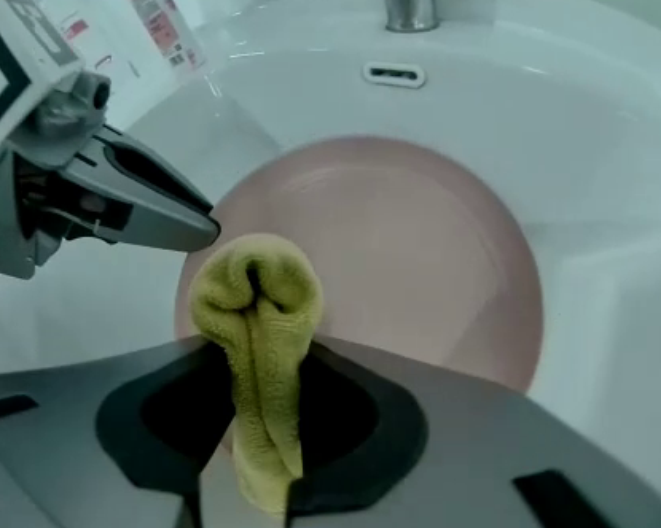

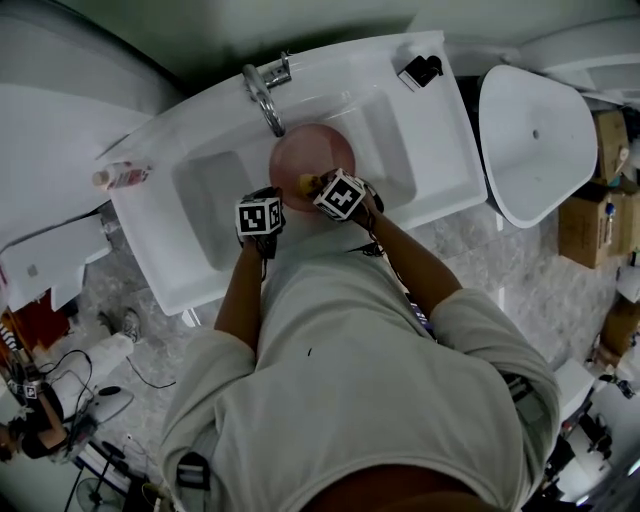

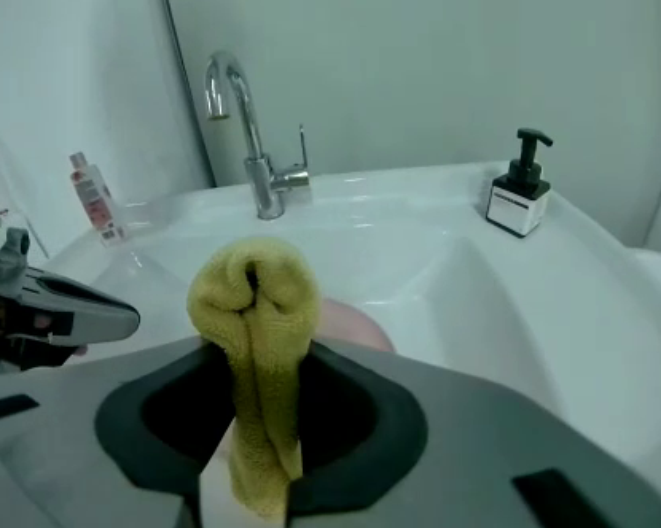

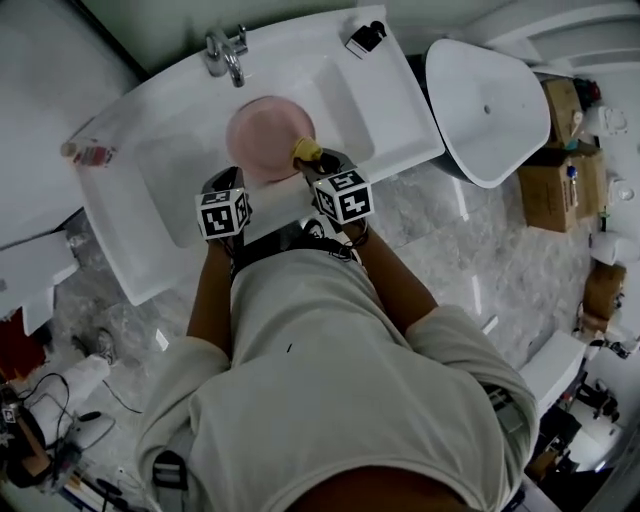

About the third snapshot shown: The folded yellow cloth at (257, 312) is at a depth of 8.5 cm.
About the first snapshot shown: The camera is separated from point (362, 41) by 16.2 cm.
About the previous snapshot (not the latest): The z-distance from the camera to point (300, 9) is 34.0 cm.
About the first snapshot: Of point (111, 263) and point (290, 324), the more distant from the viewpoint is point (111, 263).
